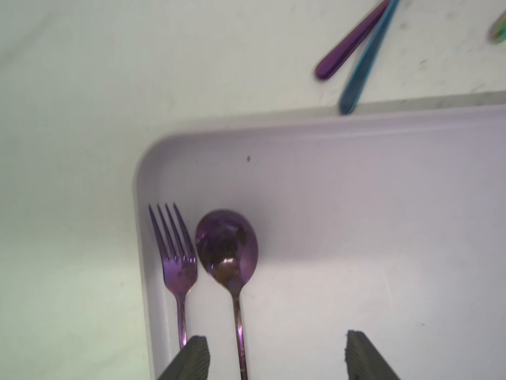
Prompt: Were the tray at x=427, y=222 exchanged with an item placed at the very middle of the picture, in which direction, right or left, would the tray at x=427, y=222 be carried?
Response: left

Prompt: Reading the picture upward from its lower edge, which comes last, the purple fork at x=179, y=264 or the purple spoon at x=328, y=65?
Response: the purple spoon

Prompt: Sliding the purple fork at x=179, y=264 straight sideways in the image until it meets the purple spoon at x=328, y=65, which direction would it travel: right or left?
Response: right

Prompt: Which side of the frame, right or left, holds the tray at x=427, y=222?
Response: right

Prompt: If the gripper must move away from the purple spoon at x=328, y=65, should it shift right or left in this view?
Response: left

Prompt: Which side of the gripper, left or right, faces toward the purple fork at x=179, y=264 in the camera image?
Response: left

